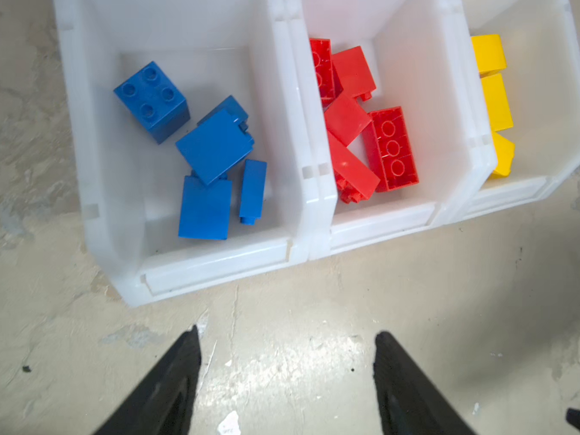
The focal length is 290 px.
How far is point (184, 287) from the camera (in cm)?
18.7
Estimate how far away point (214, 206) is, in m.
0.197
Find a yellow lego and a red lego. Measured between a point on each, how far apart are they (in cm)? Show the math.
Yellow lego: at (489, 55), depth ≈ 26.7 cm
Red lego: at (387, 145), depth ≈ 24.3 cm
Gap across the image ≈ 13.3 cm
Depth gap = 26.7 − 24.3 = 2.4 cm
Total distance = √(gap across the image² + depth gap²) = √(13.3² + 2.4²) = 13.5 cm
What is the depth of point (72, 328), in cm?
20.0
